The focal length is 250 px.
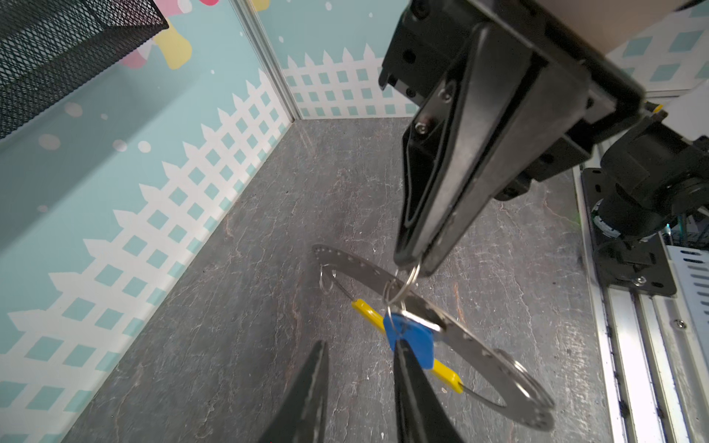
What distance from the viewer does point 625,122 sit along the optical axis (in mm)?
102

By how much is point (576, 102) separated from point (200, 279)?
609mm

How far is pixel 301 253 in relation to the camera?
0.483 m

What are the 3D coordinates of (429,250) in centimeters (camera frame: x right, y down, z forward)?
(2.5, 1.2, 8.7)

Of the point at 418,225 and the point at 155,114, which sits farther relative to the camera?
the point at 155,114

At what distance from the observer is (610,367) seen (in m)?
0.280

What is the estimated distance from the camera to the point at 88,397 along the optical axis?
44.1cm

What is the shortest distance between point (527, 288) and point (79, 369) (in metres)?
0.749

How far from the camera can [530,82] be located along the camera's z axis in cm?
8.7

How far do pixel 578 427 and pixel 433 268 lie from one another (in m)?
0.327

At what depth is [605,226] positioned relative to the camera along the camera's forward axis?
13.65 inches

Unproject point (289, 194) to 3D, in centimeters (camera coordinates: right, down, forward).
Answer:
(-16.7, -4.3, 59.4)

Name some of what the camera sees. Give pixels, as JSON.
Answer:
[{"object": "blue-headed key", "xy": [410, 342]}, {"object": "thin silver keyring", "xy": [410, 277]}]

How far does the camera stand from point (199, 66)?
0.556 m

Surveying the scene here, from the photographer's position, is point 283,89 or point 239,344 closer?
point 239,344

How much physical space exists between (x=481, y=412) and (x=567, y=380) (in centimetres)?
10.2

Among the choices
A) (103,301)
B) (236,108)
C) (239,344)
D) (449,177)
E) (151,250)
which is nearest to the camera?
(449,177)

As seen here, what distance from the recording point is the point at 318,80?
2.352 ft
